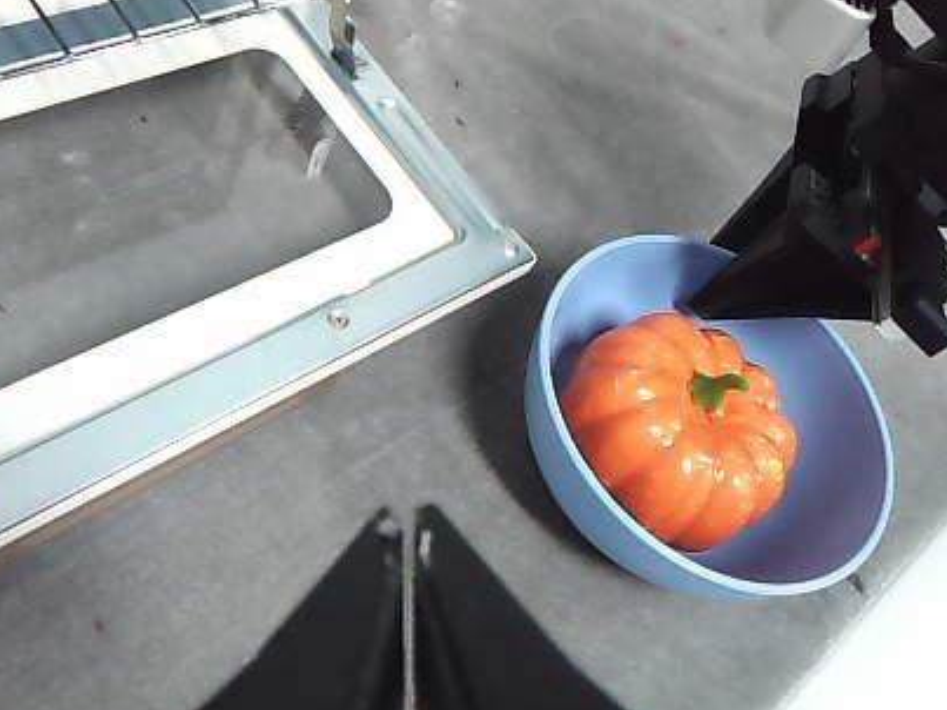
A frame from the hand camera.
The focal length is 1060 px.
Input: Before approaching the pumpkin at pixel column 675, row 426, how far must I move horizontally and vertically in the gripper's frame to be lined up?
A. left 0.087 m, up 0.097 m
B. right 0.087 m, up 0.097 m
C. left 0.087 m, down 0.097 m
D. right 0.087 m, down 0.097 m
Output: D. right 0.087 m, down 0.097 m
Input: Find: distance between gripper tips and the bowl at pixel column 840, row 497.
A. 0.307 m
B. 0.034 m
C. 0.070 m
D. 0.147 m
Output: A. 0.307 m
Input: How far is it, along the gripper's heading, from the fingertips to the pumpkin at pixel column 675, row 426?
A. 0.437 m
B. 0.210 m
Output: B. 0.210 m
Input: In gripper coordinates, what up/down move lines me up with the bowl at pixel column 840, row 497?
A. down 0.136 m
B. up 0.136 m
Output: A. down 0.136 m
